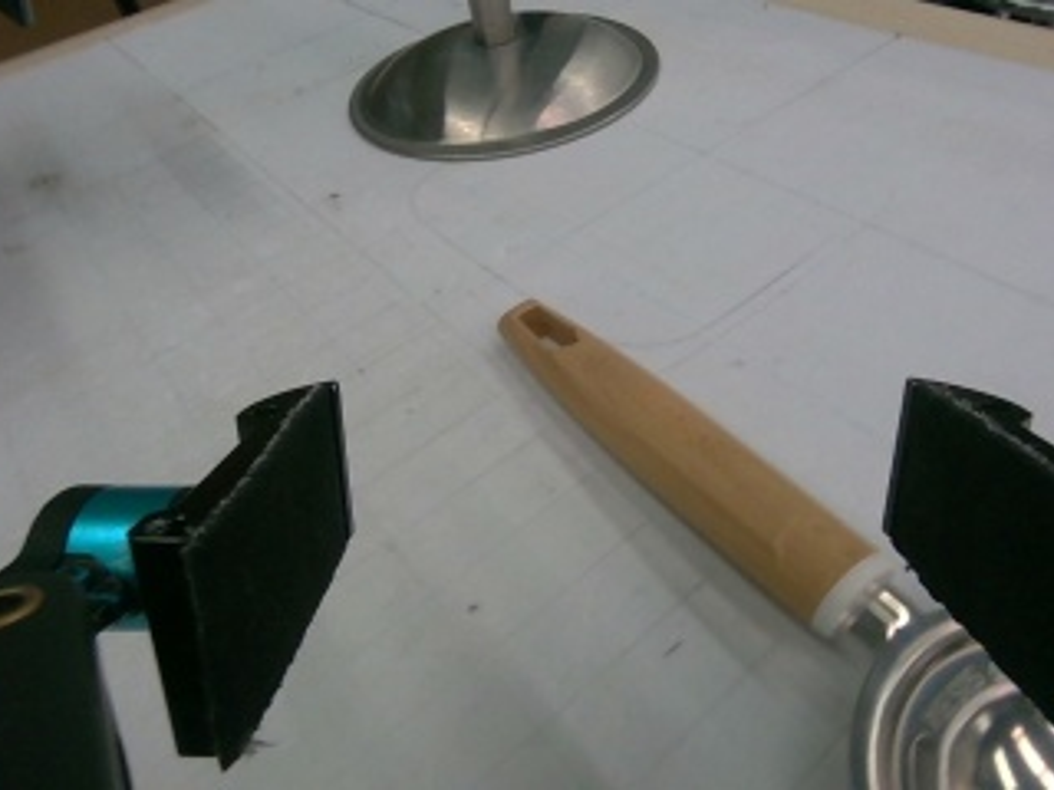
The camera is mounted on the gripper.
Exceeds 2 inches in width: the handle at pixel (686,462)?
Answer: no
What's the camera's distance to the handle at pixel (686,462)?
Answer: 6.3 inches
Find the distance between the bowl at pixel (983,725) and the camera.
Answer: 4.6 inches
